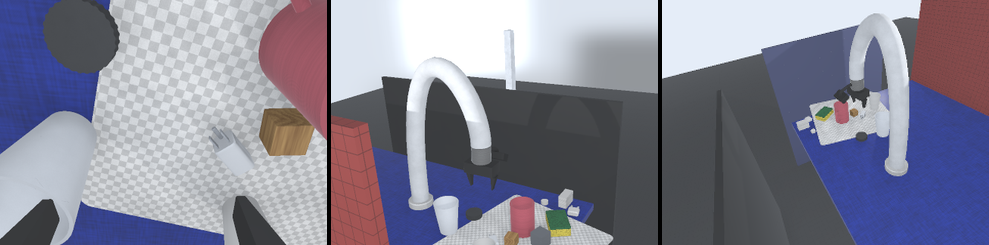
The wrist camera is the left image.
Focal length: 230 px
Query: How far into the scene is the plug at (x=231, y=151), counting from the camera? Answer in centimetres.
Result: 22.5
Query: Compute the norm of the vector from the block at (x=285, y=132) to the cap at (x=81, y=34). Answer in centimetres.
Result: 18.8
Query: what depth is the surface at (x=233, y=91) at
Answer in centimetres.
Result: 22.1
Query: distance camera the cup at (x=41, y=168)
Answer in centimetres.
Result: 16.0
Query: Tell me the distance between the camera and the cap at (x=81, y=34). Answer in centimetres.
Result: 18.3
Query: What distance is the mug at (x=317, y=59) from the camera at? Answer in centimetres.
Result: 12.1
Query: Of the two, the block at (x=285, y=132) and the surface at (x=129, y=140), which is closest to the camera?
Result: block at (x=285, y=132)
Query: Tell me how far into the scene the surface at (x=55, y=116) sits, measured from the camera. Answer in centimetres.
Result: 22.8
